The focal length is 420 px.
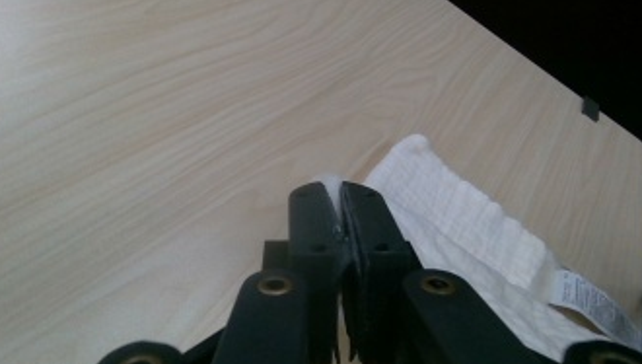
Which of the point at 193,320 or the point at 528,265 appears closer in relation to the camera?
the point at 193,320

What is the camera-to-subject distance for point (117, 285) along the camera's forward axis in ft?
0.610

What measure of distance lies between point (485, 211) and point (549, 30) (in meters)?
0.540

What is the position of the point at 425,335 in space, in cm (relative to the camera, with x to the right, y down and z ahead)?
(1.5, 2.2, 6.1)

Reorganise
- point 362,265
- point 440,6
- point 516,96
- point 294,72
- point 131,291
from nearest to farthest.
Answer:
point 362,265 → point 131,291 → point 294,72 → point 516,96 → point 440,6

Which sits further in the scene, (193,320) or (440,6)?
(440,6)

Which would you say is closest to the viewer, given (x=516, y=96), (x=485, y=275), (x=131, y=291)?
(x=131, y=291)

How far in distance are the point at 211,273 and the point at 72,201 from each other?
77 mm

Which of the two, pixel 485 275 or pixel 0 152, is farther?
pixel 485 275

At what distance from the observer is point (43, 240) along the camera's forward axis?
184 mm

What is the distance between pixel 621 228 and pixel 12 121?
18.25 inches

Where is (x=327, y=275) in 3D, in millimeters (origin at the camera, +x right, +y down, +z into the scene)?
(1, 17, 76)

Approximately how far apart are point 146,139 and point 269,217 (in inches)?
3.35

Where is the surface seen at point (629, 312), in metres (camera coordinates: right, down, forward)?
(0.222, 0.094, 0.317)

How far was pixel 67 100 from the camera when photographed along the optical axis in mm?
235

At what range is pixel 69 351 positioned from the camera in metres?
0.163

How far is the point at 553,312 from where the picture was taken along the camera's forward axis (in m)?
0.279

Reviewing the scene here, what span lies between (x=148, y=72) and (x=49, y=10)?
3.14 inches

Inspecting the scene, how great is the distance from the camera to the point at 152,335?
0.589 ft

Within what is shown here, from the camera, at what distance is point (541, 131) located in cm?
43.6

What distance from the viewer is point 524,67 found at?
0.519m

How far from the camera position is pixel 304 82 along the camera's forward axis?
1.094ft

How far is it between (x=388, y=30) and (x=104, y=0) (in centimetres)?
27.0
